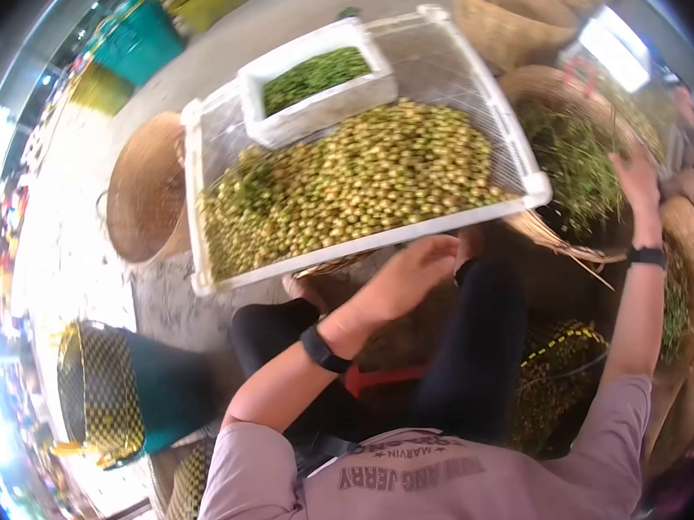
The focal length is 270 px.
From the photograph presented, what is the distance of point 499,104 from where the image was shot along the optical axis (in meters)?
0.449

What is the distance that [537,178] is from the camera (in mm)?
417

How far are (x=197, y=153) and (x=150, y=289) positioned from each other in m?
1.190

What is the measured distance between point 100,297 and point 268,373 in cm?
237.6

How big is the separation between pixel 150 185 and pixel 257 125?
38.15 inches

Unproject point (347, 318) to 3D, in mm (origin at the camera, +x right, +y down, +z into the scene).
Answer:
(0, 63, 287)

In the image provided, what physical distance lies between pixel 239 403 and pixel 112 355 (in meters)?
0.787

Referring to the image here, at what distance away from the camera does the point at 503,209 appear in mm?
446

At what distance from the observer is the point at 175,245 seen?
76.0 centimetres

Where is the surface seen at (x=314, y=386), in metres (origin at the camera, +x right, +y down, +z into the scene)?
(-0.040, 0.154, 0.302)

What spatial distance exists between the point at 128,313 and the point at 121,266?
35.7 centimetres

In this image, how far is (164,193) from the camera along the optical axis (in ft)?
3.840

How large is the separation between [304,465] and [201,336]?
107.3cm

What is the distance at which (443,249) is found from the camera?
1.079ft

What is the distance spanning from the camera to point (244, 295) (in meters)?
1.123

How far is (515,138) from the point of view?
1.434 ft

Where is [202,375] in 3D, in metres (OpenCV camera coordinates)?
(-0.755, 0.593, 1.172)

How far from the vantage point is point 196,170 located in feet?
2.154
